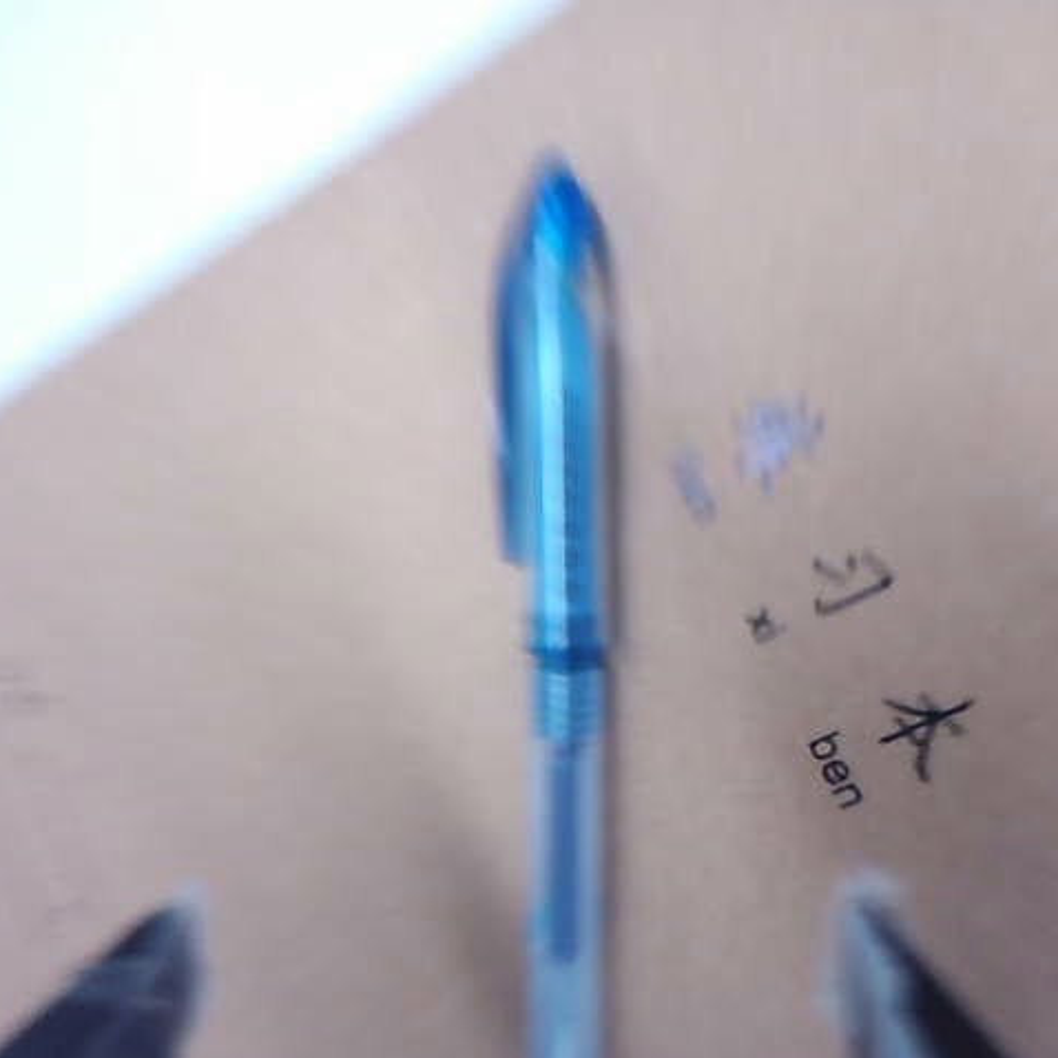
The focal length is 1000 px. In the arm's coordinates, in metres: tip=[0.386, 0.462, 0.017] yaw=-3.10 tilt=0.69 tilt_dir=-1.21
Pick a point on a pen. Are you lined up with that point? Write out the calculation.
Pen: pixel (552, 481)
Where the gripper would land if it went straight down: (624, 820)
Error right in the picture ≈ -0.008 m
Error up in the picture ≈ 0.047 m
Picture right, in the arm's axes = (cos(yaw), sin(yaw)) = (cos(-3.10), sin(-3.10)) = (-0.999, -0.042)
Picture up, in the arm's axes = (-sin(yaw), cos(yaw)) = (0.042, -0.999)
Move = error right × picture right + error up × picture up = -0.008 × (-0.999, -0.042) + 0.047 × (0.042, -0.999) = (0.010, -0.047) m
Goal = tip + move = (0.386, 0.462) + (0.010, -0.047) = (0.396, 0.415) m
Length of the move = √(0.010² + (-0.047)²) = 0.048 m
Lined up (within 0.02 m)? 0.048 ≥ 0.02, so no
